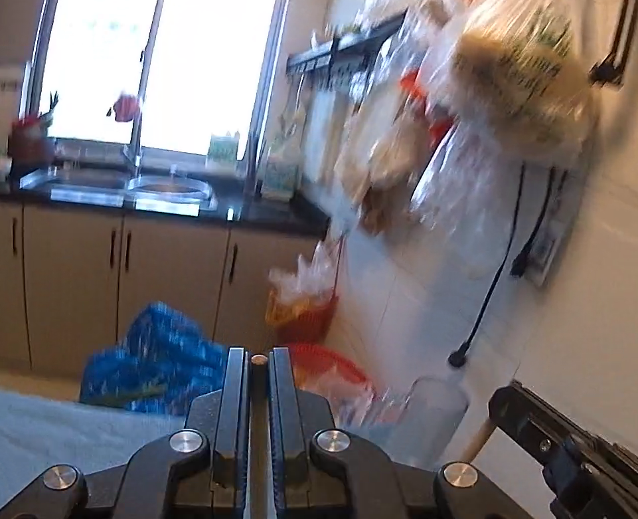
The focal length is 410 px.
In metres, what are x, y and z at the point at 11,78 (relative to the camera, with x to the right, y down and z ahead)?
(-1.354, -0.834, 1.321)

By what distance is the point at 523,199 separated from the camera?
61.9 cm

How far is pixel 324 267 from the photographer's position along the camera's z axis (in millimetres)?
1225

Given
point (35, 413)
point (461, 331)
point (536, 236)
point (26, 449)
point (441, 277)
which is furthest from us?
point (441, 277)

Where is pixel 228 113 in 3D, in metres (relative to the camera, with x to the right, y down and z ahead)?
(-0.418, -0.692, 1.820)

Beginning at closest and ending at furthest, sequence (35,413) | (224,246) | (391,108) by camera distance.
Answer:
(35,413) < (391,108) < (224,246)

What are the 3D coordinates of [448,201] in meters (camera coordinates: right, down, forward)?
(0.218, -0.096, 0.656)

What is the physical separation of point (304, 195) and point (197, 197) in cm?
46.2

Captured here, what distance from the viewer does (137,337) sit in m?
0.864

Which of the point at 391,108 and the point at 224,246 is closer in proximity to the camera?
the point at 391,108

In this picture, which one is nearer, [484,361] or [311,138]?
[484,361]

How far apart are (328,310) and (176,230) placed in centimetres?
56.9

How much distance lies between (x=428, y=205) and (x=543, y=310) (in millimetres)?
260

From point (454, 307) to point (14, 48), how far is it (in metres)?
1.990

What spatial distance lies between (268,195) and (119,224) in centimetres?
72.2

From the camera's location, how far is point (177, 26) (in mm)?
1601

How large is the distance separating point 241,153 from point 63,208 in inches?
35.75

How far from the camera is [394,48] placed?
2.466 ft

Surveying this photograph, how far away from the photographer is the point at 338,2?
156.4 cm

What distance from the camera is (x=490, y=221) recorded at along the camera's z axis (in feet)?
2.142

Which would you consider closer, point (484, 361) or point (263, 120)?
point (484, 361)

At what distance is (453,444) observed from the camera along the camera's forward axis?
70.1cm

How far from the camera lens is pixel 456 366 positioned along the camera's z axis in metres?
0.703
